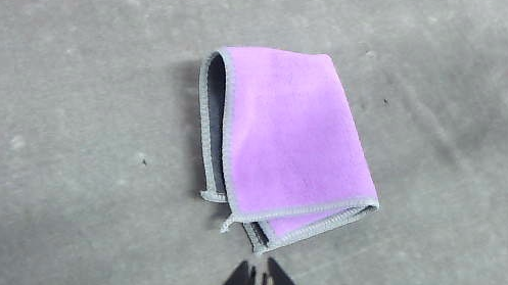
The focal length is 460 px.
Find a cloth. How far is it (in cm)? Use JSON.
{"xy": [282, 153], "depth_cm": 34.6}
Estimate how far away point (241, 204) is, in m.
0.31
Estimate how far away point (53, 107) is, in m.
0.32
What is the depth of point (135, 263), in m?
0.30
